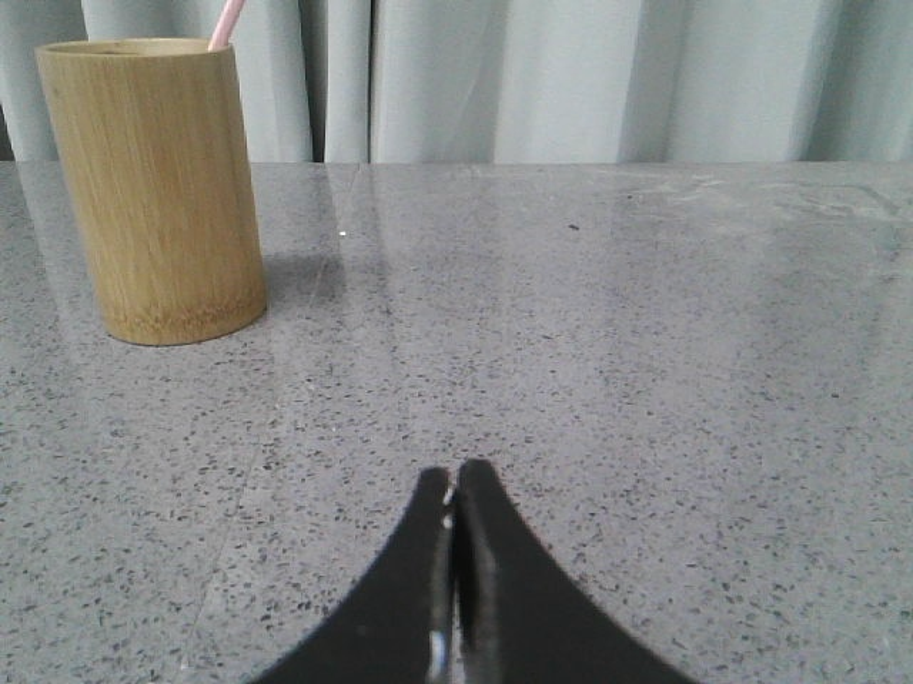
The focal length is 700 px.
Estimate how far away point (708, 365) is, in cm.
32.1
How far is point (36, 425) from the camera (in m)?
0.273
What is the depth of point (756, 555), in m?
0.216
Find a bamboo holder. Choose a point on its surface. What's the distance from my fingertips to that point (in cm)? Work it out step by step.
Where the fingertips would meet: at (470, 517), depth ≈ 11.7 cm
Bamboo holder: at (154, 187), depth ≈ 29.6 cm
Forward = object depth − fingertip depth = 29.6 − 11.7 = 17.9 cm
Right of the fingertips ≈ -12.7 cm
Down from the fingertips ≈ -9.0 cm
Total distance = √(forward² + right² + down²) = √(17.9² + (-12.7)² + (-9.0)²) = 23.7 cm
